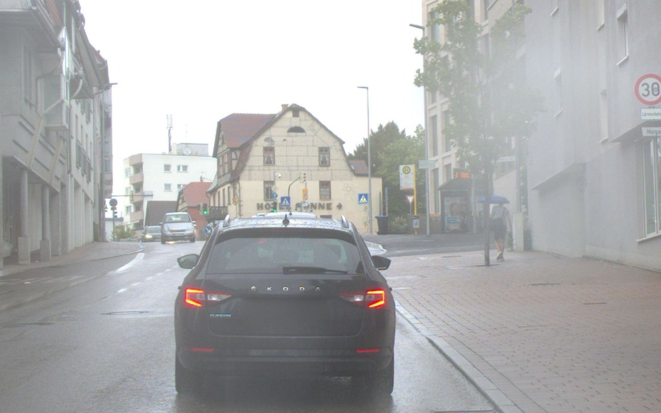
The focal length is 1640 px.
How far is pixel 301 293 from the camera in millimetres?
12122

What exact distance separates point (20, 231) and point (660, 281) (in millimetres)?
34915

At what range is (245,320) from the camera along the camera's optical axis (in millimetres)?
12157

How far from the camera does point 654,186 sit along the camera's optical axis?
35926 millimetres

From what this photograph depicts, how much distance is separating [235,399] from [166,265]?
43.6 inches

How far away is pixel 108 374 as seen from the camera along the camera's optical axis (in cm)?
1528

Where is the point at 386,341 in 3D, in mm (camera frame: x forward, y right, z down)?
(12203, 419, 1001)

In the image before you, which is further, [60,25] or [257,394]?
[60,25]

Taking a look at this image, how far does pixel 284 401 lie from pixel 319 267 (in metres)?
1.02

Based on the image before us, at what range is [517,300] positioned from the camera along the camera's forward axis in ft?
90.7

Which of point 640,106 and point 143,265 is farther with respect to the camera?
point 640,106

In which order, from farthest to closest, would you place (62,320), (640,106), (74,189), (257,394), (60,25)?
1. (74,189)
2. (60,25)
3. (640,106)
4. (62,320)
5. (257,394)

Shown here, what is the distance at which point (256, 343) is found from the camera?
12.1 meters

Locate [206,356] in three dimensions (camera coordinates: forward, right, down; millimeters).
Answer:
(12188, -923, 1109)

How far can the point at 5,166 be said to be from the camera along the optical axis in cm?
4936

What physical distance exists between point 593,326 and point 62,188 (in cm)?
3978

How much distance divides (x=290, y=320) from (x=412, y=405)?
3.74 feet

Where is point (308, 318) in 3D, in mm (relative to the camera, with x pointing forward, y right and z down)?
(12170, -164, 824)

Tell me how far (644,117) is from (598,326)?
15.2 meters

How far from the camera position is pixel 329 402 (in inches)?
481

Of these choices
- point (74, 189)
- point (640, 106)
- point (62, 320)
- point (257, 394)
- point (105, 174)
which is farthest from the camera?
point (105, 174)

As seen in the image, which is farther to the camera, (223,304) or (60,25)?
(60,25)

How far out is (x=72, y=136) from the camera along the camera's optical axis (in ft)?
192
